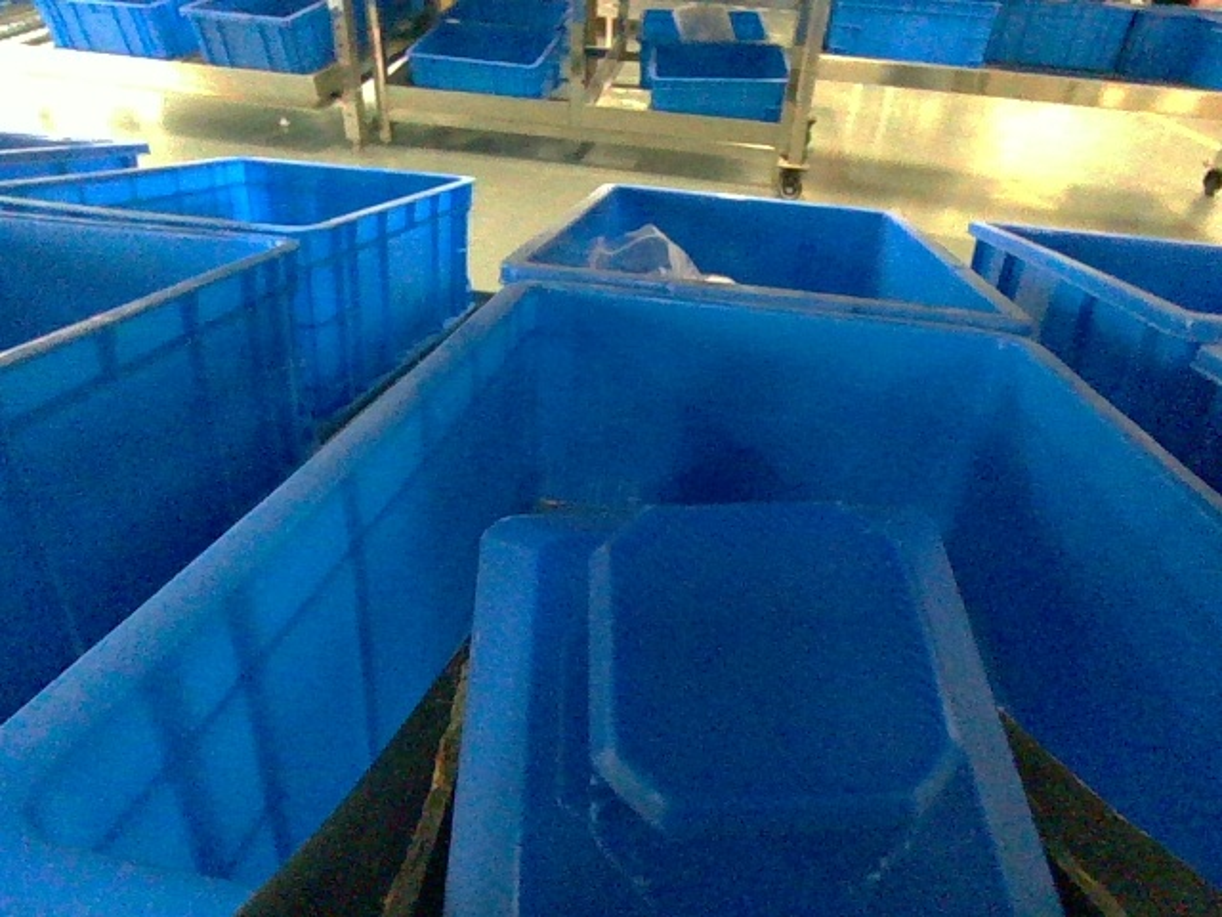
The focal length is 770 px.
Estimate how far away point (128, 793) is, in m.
0.162
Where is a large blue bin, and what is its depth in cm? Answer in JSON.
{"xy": [732, 707], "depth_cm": 6.2}
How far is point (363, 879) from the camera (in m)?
0.057
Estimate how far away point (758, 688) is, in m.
0.063
